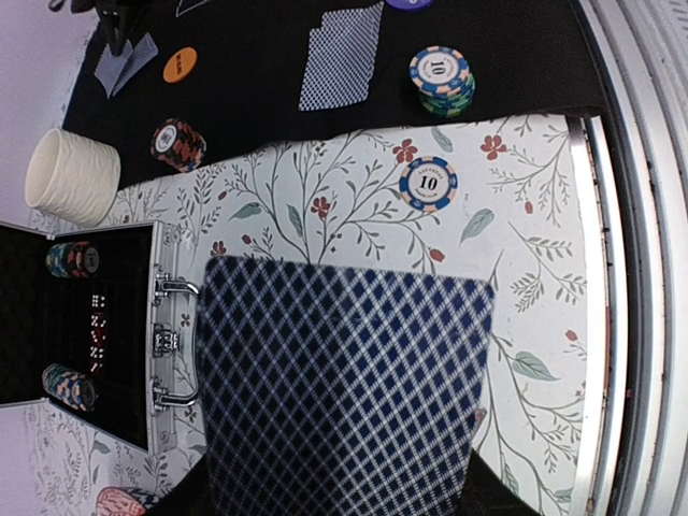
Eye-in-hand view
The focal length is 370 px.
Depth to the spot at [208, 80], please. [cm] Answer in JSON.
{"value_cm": 33.2}
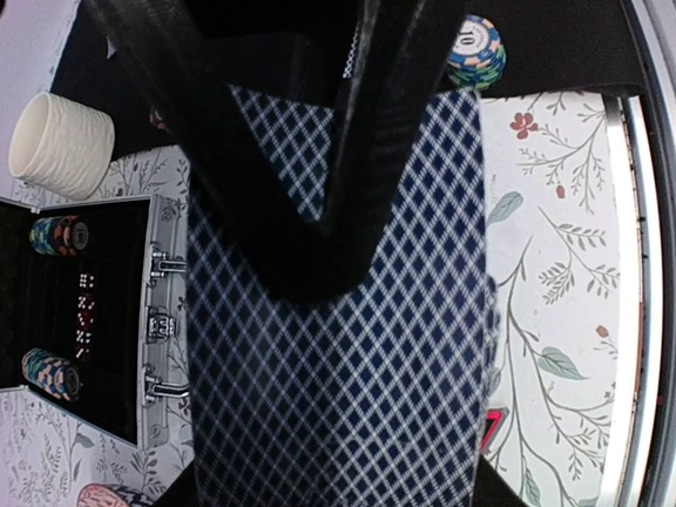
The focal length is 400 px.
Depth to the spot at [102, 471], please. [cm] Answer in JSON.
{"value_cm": 31.8}
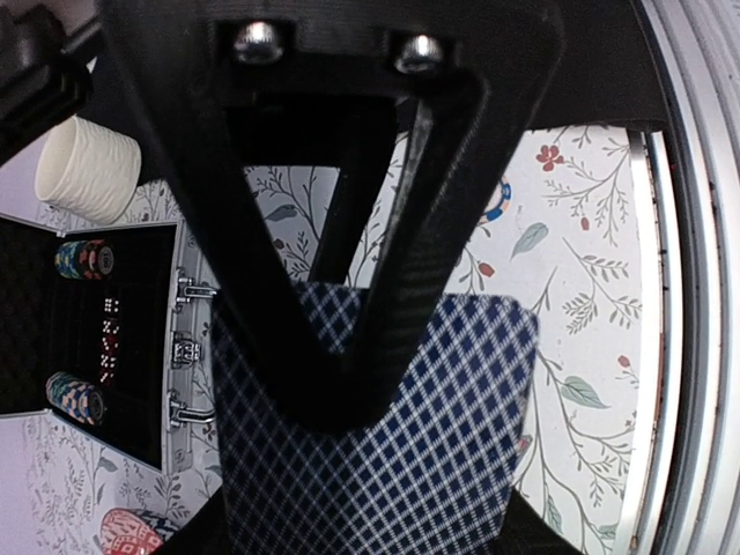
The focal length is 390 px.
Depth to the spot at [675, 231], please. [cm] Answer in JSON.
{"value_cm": 21.1}
